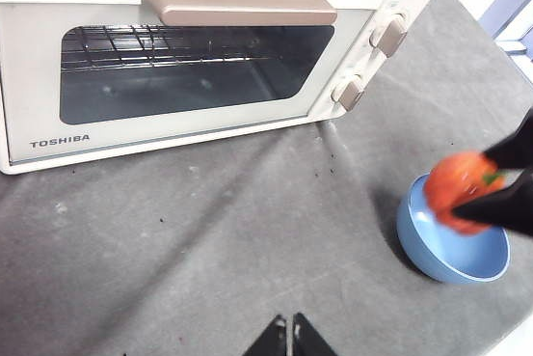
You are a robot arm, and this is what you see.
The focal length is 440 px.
[request] State the lateral offset of the pumpkin with respect to the gripper tips.
[reply] right 0.162 m
[request] The blue bowl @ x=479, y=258 — how far ahead of the fingertips along the approach axis?
[reply] about 0.336 m
[request] What distance along the pointing axis separates the jaws from the pumpkin?
[reply] about 0.286 m
[request] For alignment with the blue bowl, what lateral step should the arm take?
[reply] right 0.213 m
